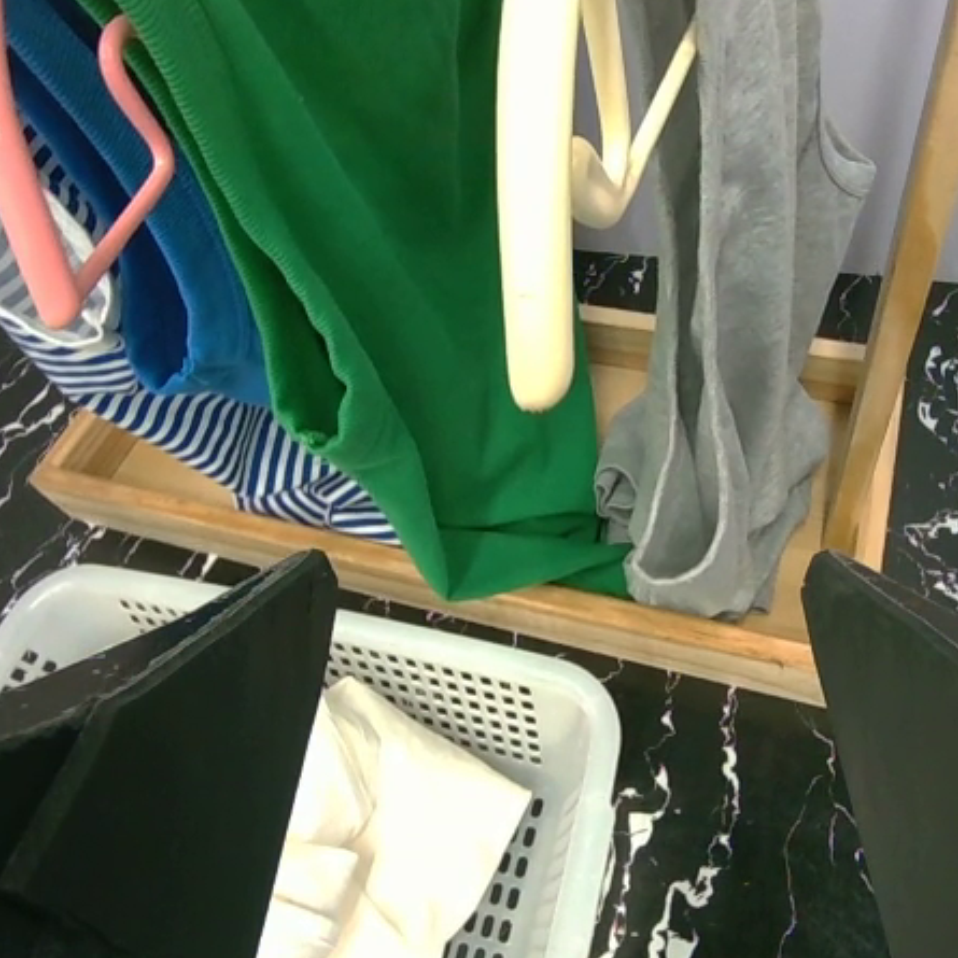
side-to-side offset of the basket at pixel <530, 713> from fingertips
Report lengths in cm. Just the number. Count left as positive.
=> 1.8
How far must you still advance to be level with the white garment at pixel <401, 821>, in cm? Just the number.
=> 4.9
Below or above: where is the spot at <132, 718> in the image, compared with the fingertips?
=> below
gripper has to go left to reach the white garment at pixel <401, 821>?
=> yes
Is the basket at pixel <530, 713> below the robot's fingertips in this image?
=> yes
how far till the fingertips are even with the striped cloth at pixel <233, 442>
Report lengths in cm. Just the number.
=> 20.6
